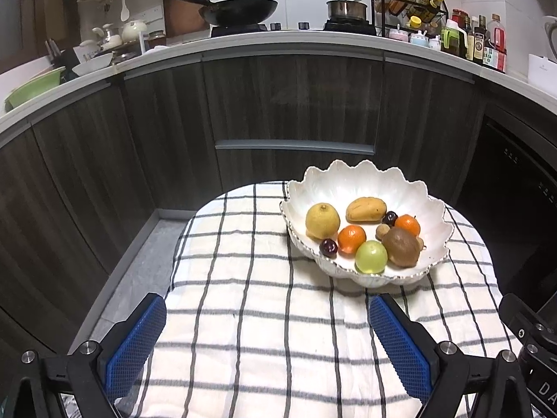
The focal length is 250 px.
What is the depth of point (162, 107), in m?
0.82
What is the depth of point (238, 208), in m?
0.49
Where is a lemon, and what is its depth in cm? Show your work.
Position in the image: (321, 222)
Opposite edges: (305, 221), (340, 221)
Apparent span = 340 - 305 = 35 px
Real span: about 5.3 cm
Distance = focal length * real span / apparent span = 250 * 5.3 / 35 = 37.9 cm
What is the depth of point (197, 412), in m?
0.21
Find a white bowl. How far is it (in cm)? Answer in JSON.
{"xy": [342, 183], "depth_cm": 47.6}
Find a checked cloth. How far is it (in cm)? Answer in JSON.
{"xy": [267, 372], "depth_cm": 25.5}
